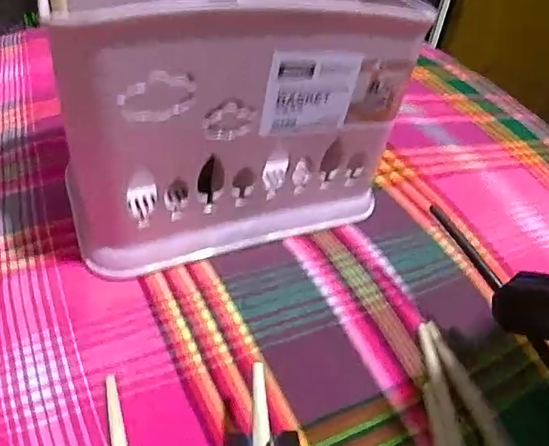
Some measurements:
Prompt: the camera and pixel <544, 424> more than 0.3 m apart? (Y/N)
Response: N.

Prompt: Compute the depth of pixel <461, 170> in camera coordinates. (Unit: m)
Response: 0.284 m.

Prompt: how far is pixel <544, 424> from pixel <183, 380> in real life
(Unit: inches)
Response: 5.9 in.

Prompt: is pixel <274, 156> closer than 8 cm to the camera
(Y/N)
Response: N.

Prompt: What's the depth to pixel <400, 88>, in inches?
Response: 7.3 in.

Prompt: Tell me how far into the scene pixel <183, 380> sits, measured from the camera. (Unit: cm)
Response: 14.9 cm.

